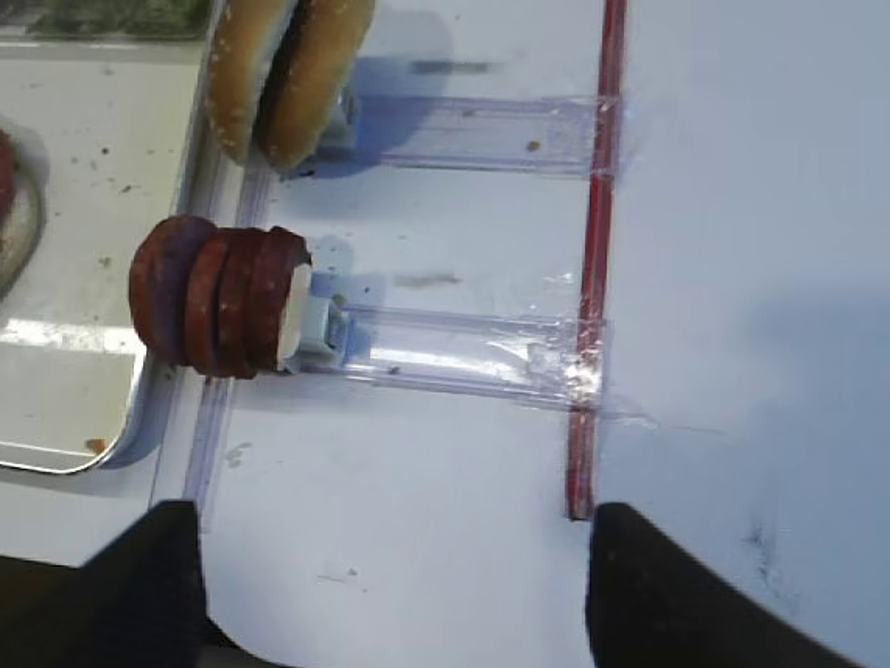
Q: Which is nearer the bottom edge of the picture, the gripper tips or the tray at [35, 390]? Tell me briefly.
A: The gripper tips are closer to the bottom edge than the tray at [35, 390].
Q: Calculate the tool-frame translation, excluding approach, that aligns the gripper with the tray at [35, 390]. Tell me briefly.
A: It's 172 mm left and 79 mm down.
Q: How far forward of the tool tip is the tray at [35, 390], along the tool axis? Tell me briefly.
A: Approximately 237 mm.
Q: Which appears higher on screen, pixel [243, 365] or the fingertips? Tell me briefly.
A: Pixel [243, 365] is higher in the shot.
